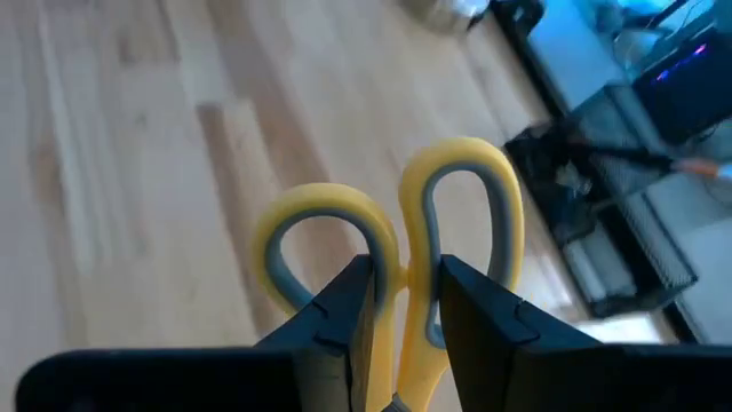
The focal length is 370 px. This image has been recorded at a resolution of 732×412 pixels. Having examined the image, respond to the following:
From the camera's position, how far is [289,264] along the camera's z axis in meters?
0.27

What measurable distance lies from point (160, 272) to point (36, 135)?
0.12 metres

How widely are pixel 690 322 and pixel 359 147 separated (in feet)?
1.36

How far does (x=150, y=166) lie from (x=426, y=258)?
0.23 metres

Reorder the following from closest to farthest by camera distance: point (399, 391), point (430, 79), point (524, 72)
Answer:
point (399, 391), point (430, 79), point (524, 72)

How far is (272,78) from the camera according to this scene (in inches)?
13.00

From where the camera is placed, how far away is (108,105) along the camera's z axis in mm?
265

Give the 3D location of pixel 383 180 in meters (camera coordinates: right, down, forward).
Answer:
(0.009, -0.025, 0.332)

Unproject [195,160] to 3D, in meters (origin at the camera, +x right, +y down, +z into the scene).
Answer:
(-0.132, -0.035, 0.274)

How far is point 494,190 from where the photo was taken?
11.3cm

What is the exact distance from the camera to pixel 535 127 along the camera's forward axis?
1.362 ft

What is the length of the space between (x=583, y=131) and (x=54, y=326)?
18.48 inches

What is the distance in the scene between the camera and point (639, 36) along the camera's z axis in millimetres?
2722

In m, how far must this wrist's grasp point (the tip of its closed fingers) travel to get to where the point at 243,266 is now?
0.18

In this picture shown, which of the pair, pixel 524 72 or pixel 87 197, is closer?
pixel 87 197

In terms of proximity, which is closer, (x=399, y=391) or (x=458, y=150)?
(x=458, y=150)

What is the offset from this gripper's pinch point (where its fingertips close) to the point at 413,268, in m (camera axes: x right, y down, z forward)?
(0.002, 0.000, 0.005)

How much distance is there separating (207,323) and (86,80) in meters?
0.20

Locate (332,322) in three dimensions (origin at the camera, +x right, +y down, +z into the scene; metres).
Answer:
(-0.007, 0.020, 0.066)

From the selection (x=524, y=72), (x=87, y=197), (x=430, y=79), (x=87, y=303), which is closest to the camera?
(x=87, y=303)

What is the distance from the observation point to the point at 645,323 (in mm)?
384

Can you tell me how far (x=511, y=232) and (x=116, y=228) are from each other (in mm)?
241

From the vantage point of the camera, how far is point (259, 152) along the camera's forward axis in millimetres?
296

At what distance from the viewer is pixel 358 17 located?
0.41 meters

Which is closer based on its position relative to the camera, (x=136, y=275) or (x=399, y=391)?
(x=399, y=391)

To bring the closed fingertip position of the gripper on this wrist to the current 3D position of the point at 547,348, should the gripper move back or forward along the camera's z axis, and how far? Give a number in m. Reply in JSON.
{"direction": "back", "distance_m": 0.052}

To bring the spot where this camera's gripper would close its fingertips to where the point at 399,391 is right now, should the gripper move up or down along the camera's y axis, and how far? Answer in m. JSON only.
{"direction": "down", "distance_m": 0.048}
